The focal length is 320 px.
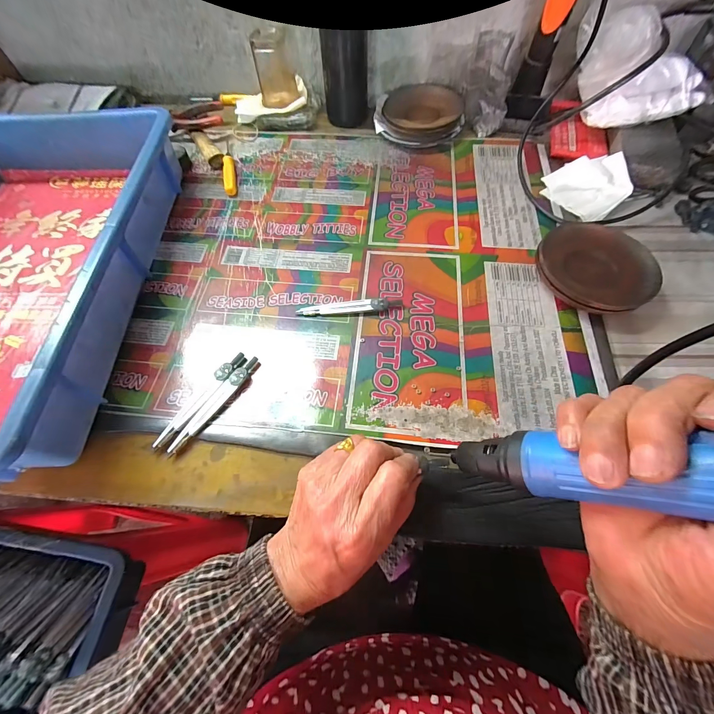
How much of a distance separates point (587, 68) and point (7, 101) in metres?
0.821

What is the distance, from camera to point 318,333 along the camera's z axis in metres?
0.334

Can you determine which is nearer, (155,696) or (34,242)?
(155,696)

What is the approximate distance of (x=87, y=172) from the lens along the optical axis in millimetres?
460

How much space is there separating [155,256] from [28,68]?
1.634 feet

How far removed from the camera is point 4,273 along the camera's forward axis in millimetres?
373

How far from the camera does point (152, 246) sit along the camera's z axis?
14.99 inches

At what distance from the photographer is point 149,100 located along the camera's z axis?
1.825ft

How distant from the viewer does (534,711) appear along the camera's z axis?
0.858ft

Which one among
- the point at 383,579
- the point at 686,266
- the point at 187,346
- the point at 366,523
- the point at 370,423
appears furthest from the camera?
the point at 383,579

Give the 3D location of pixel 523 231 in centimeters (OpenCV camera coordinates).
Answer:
(20.5, -15.5, 39.6)

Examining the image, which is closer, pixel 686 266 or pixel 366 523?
pixel 366 523

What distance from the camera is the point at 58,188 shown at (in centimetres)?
44.4

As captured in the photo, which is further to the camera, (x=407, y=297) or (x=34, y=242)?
(x=34, y=242)

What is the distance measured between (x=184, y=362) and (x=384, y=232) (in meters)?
0.273

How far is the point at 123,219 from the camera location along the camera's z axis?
1.016 ft

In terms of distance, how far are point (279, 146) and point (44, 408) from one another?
45.4 cm

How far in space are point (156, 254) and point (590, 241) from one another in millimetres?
500

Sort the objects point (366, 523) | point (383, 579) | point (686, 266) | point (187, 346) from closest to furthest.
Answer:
point (366, 523) → point (187, 346) → point (686, 266) → point (383, 579)

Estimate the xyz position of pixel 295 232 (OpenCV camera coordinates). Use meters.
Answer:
(-0.077, -0.156, 0.404)

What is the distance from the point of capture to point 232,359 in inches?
12.49

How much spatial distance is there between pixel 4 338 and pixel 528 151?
27.07 inches

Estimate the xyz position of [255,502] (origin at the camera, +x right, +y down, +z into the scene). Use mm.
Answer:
(-83, 118, 262)
